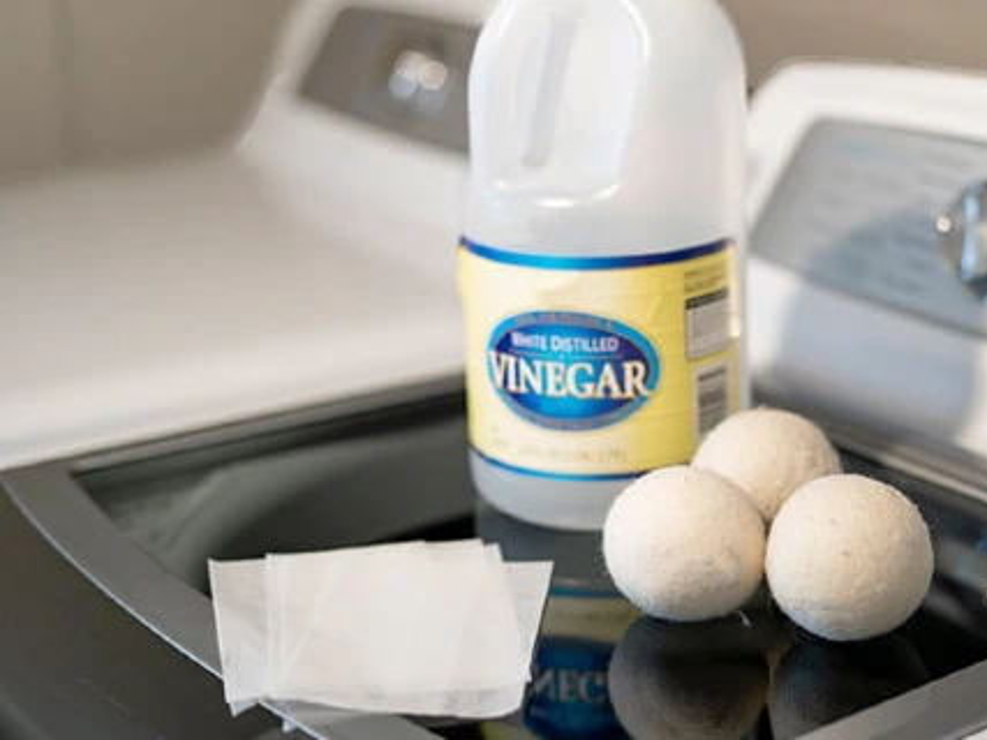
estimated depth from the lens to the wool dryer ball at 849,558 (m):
1.29
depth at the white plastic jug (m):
1.48
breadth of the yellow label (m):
0.13
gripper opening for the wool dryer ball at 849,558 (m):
0.07
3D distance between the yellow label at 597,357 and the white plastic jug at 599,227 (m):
0.09
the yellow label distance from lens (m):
1.42
